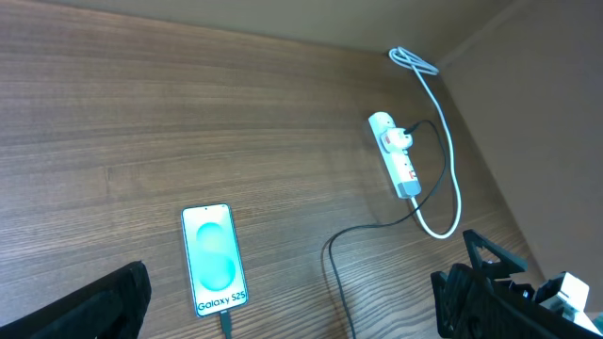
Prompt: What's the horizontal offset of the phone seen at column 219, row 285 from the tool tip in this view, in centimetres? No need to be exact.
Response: 11 centimetres left

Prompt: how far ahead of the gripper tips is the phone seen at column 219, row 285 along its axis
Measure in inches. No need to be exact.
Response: about 9 inches

